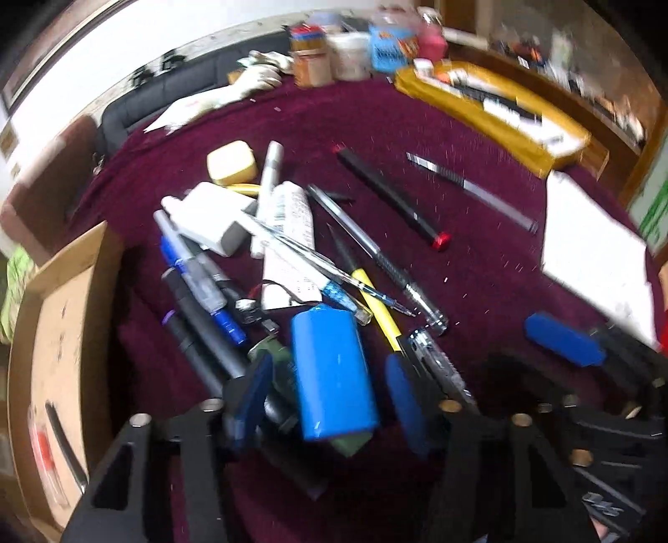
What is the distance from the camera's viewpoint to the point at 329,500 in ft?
0.327

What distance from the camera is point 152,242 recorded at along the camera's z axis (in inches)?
8.03

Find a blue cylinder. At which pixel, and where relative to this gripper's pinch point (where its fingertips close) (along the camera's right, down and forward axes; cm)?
(332, 372), offset (0.1, 0.4, -1.6)

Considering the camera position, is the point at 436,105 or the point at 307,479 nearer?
the point at 307,479

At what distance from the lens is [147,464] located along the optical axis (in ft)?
0.142

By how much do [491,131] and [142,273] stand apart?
1.434 feet

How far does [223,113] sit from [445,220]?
0.427 m

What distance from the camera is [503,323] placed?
140 millimetres

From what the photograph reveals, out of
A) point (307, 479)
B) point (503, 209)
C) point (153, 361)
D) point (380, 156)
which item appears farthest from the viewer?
point (380, 156)

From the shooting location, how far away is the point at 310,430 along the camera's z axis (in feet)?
0.319

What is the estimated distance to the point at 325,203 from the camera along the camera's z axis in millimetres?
186

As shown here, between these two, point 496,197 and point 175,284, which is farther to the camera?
point 496,197

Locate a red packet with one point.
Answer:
(42, 451)

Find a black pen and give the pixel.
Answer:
[63,435]

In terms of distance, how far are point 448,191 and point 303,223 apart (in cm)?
13.6

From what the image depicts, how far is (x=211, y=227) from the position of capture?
0.167m

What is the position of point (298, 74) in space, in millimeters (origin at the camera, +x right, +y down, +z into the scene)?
(-60, -401, 355)

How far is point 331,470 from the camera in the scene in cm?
10.9

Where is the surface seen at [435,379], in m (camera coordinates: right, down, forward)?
(0.058, 0.051, 0.127)

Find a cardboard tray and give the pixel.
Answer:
(54, 347)

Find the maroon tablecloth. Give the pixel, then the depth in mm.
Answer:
(480,267), 163 mm

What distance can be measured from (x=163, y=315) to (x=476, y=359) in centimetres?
21.6
